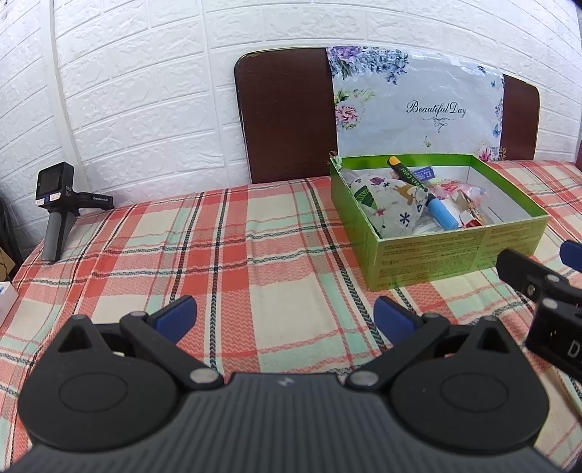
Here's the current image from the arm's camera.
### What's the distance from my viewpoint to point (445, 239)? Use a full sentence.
From where the picture was taken, point (445, 239) is about 23.0 centimetres away.

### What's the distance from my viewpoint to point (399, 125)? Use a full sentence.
From where the picture was taken, point (399, 125) is about 48.0 centimetres away.

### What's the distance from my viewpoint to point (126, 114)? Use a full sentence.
From where the picture was taken, point (126, 114) is about 42.4 centimetres away.

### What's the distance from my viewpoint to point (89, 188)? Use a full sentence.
From where the picture was taken, point (89, 188) is about 48.5 centimetres away.

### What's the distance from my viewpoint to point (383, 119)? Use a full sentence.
From where the picture was taken, point (383, 119) is about 47.1 centimetres away.

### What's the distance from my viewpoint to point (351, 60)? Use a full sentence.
From where the picture was taken, point (351, 60) is about 40.8 centimetres away.

